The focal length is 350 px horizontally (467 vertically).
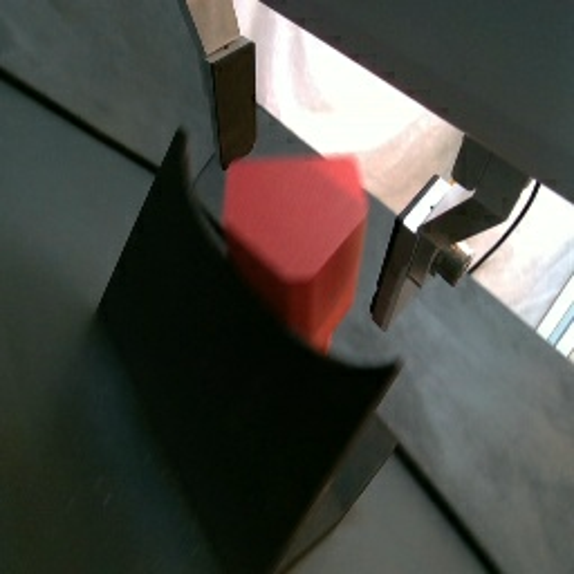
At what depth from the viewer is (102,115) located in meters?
0.375

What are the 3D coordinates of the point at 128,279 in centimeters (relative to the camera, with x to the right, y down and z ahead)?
(-6.8, -0.3, 15.8)

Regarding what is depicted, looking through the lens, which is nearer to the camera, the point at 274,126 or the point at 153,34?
the point at 153,34

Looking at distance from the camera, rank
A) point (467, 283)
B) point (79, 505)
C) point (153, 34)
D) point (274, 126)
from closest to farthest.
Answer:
point (79, 505), point (467, 283), point (153, 34), point (274, 126)

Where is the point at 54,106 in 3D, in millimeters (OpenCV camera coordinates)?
(-219, -133, 338)

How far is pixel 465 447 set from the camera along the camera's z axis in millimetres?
300

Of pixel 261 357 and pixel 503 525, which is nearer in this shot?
pixel 261 357

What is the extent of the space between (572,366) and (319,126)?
46.4 centimetres

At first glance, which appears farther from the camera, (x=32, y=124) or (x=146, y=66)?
(x=146, y=66)

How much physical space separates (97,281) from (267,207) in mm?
108

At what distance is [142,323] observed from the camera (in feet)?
0.489

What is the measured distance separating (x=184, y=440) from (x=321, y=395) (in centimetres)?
5.7

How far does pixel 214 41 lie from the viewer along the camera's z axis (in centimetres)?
12.8

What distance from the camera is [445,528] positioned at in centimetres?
26.0

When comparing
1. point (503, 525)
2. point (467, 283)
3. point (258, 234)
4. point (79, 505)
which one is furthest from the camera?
point (467, 283)

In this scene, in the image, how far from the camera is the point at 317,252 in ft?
0.382

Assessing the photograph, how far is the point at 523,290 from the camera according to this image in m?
0.466

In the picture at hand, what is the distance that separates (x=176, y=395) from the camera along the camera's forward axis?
0.134m

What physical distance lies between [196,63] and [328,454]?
0.506 metres

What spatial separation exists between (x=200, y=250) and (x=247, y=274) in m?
0.026

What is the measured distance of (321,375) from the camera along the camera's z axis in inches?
4.09

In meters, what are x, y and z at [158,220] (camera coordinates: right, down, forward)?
(-0.053, -0.022, 0.152)

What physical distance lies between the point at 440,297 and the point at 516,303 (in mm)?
159
